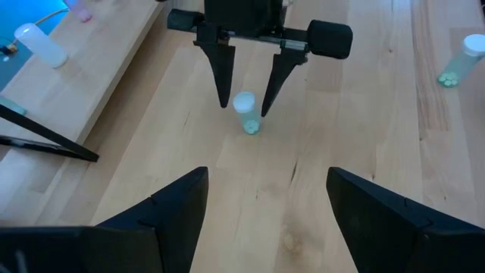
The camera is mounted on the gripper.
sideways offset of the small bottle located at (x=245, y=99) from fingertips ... Left by 1 centimeter
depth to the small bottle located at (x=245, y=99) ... 28 centimeters
